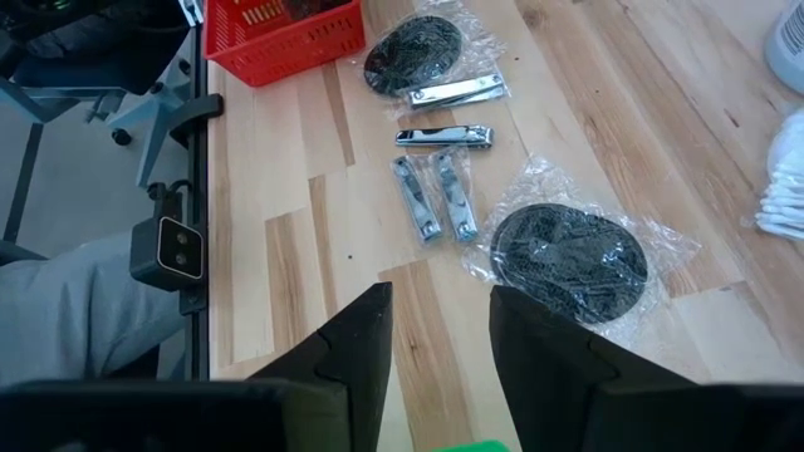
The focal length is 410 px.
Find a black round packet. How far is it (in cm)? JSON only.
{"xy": [568, 256], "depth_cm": 27.3}
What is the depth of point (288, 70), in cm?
40.1
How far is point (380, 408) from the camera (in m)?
0.09
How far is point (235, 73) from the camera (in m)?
0.39
